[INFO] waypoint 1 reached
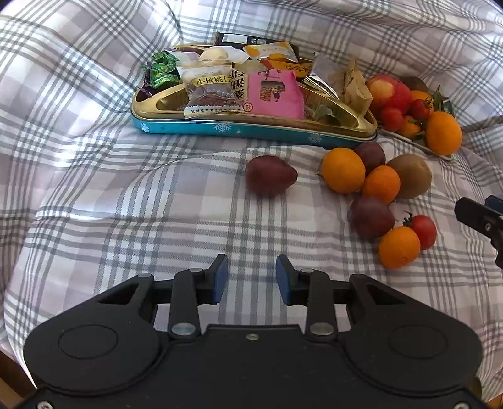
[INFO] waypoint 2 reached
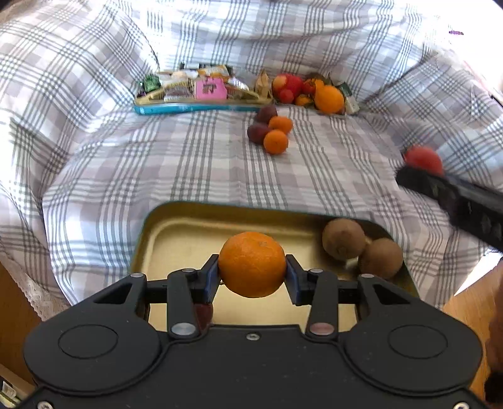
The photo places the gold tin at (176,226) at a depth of 10.2 inches.
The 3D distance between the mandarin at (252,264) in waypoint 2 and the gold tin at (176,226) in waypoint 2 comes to 6.4 inches.
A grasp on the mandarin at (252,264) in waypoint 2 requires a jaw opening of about 1.5 inches.
